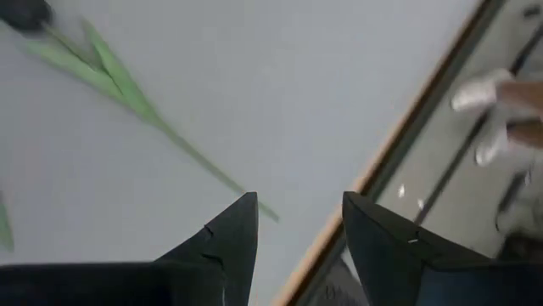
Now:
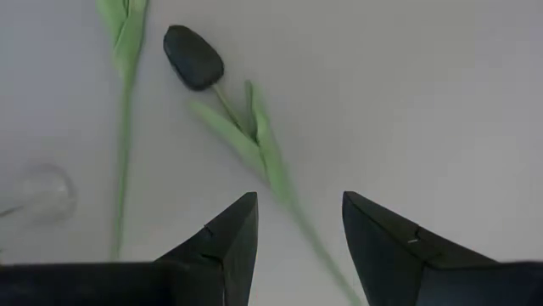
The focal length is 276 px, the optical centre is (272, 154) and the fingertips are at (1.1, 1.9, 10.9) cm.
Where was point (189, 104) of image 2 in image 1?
[19, 42]
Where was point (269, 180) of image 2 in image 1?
[127, 102]
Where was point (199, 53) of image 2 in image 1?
out of view
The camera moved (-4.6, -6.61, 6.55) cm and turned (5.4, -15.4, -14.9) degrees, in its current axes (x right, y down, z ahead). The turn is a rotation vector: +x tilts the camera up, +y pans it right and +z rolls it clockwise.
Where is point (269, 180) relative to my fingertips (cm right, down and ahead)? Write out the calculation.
Same point in image 1: (127, 102)
Lens distortion: small
Without the rotation = (127, 102) rotated by (-5.4, 15.4, 14.9) degrees = (225, 109)
Parallax in y = 109 - 180 = -71 px
Pixels from centre = 109 - 154 = -45 px
Depth = (focal length · move down - pixels from centre · move ahead) / parallax = (276 · (-6.61) - (-45) · 6.55) / (-71) = (-1824.36 - (-294.75)) / (-71) = -1529.61 / (-71) = 21.5 cm
Right of the camera = (x - centre x) · depth / focal length = (269 - 272) · 21.5 / 276 = -0.2 cm
Down from the camera = (y - centre y) · depth / focal length = (180 - 154) · 21.5 / 276 = 2.0 cm
From the fingertips = (right, down, depth) - fingertips = (-0.2, 2.0, 21.5) - (1.1, 1.9, 10.9) = (-1.3, 0.1, 10.6) cm
If I closed now, would that point be between the fingertips? no
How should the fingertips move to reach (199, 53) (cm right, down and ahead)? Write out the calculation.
Same point in image 1: out of view, so can't triangulate
Estimated depth ≈ 19.1 cm
Right of the camera = (x - centre x) · depth / focal length = (199 - 272) · 19.1 / 276 = -5.1 cm
Down from the camera = (y - centre y) · depth / focal length = (53 - 154) · 19.1 / 276 = -7.0 cm
From the fingertips = (right, down, depth) - fingertips = (-5.1, -7.0, 19.1) - (1.1, 1.9, 10.9) = (-6.2, -8.9, 8.2) cm
If I closed now, would that point be between the fingertips? no
